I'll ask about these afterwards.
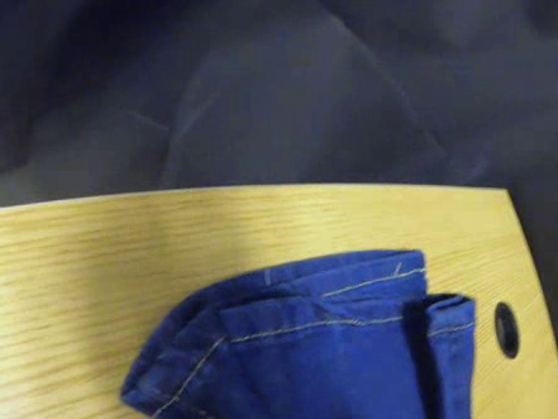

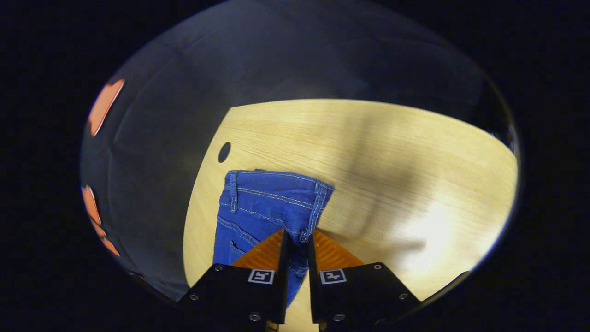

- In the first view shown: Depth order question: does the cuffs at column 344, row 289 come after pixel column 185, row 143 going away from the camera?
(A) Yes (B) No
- (B) No
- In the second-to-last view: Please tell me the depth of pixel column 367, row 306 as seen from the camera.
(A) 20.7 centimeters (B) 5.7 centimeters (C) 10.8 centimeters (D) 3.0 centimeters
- (A) 20.7 centimeters
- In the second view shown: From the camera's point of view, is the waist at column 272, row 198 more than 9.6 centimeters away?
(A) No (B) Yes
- (B) Yes
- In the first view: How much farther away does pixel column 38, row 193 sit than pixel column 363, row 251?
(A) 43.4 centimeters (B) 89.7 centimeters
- (A) 43.4 centimeters
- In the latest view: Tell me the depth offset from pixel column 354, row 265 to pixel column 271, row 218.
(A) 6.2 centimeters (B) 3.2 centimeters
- (A) 6.2 centimeters
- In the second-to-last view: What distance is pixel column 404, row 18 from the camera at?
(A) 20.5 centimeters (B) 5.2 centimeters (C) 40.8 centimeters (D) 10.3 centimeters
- (C) 40.8 centimeters
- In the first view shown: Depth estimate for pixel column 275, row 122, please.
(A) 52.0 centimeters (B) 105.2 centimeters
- (A) 52.0 centimeters
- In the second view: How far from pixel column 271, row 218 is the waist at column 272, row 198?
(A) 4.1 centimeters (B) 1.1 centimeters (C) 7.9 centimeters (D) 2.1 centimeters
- (D) 2.1 centimeters
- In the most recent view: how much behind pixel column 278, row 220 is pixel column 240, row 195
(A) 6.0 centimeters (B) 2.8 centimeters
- (B) 2.8 centimeters
